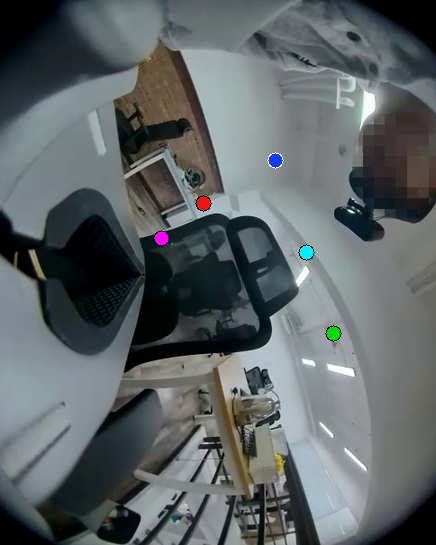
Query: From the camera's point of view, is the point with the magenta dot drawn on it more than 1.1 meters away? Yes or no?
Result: No.
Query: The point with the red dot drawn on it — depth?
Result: 2.66 meters.
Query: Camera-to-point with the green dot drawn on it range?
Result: 3.05 meters.
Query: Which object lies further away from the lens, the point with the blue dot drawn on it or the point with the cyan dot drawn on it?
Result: The point with the blue dot drawn on it.
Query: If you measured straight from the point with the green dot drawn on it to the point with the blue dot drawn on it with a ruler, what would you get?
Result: 4.59 meters.
